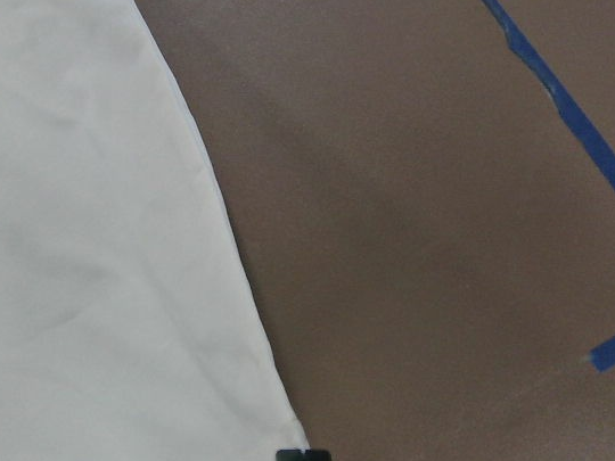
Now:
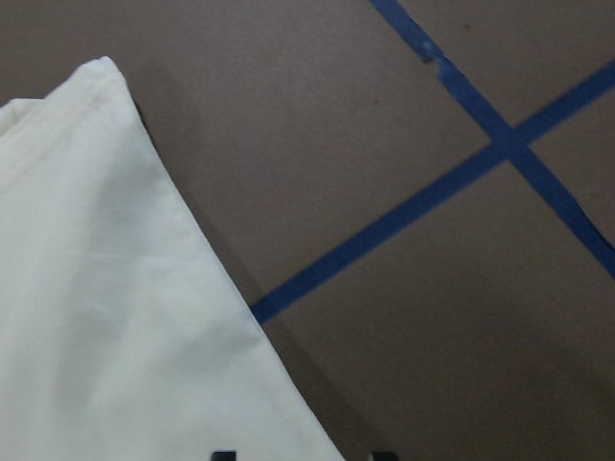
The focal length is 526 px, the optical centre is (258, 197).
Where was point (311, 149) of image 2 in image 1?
out of view
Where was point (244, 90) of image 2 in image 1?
out of view
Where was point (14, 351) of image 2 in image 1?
out of view
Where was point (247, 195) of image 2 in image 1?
out of view
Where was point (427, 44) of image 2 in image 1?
out of view
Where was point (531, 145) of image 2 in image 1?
out of view
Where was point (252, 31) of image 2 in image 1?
out of view
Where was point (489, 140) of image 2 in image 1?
out of view
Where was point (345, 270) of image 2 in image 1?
out of view
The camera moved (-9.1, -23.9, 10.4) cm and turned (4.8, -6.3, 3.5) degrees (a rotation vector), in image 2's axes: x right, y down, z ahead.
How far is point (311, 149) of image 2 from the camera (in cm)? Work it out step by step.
Match in image 1: out of view, so can't triangulate
Depth: about 25.1 cm
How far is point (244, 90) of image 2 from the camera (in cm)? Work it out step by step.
Match in image 1: out of view, so can't triangulate
Depth: about 26.7 cm
